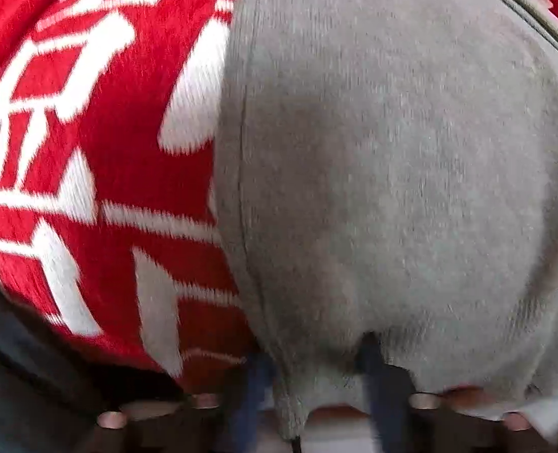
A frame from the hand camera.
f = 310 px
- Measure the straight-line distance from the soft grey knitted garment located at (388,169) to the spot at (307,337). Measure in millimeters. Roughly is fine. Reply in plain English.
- roughly 66 mm
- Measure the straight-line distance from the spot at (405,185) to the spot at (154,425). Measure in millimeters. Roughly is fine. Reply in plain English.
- roughly 107 mm
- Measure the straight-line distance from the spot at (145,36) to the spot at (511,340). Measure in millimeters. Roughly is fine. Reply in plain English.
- roughly 220 mm
